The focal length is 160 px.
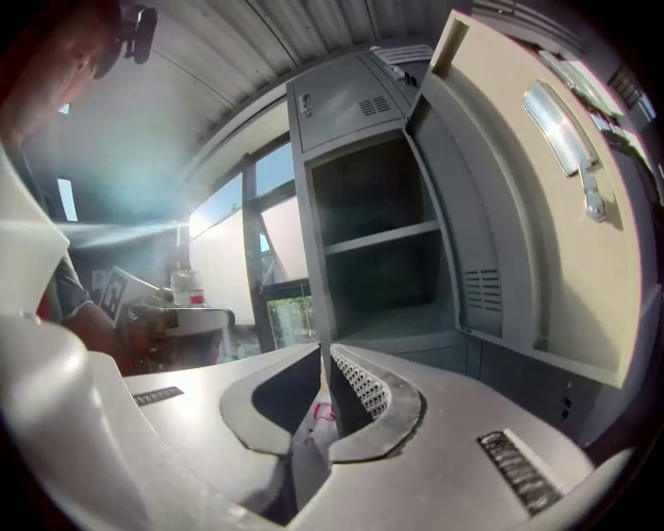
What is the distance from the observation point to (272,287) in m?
1.241

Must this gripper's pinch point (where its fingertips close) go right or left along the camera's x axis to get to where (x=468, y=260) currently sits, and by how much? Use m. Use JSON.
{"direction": "right", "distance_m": 0.223}

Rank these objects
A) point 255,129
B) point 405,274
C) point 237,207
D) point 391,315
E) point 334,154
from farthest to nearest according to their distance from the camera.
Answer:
point 237,207, point 255,129, point 405,274, point 391,315, point 334,154

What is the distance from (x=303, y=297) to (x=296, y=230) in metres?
0.543

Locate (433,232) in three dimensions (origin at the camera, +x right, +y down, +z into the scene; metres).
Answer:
(0.223, -0.074, 0.299)

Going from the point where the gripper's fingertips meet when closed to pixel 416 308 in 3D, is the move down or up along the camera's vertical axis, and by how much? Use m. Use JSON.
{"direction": "down", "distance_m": 0.071}

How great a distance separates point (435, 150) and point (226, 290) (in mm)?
1922

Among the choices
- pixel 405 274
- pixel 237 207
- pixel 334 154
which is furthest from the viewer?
pixel 237 207

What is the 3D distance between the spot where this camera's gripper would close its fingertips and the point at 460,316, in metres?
0.255

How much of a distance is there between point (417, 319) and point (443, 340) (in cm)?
10.5

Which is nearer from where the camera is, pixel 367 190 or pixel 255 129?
pixel 367 190

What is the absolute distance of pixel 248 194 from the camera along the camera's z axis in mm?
1369

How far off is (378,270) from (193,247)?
2561 millimetres

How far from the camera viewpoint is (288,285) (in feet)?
3.869

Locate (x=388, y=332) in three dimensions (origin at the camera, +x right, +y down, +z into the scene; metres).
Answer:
(0.121, 0.135, 0.299)

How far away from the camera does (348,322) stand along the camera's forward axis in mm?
390

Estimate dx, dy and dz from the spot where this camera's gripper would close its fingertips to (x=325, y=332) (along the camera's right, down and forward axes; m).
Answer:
(-0.003, 0.081, 0.200)

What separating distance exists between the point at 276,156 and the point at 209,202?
1214mm

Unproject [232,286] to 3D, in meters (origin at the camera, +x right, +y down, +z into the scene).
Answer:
(-1.015, 0.205, 1.486)

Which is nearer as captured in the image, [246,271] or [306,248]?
[306,248]

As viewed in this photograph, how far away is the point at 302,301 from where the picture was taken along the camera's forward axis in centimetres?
121.2

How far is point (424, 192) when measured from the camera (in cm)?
32.5

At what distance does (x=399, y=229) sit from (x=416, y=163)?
0.182 meters

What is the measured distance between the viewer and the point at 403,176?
0.392 m

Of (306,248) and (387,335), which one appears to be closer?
(387,335)

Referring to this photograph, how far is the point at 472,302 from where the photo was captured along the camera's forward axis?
19.7cm

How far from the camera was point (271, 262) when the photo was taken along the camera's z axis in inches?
52.99
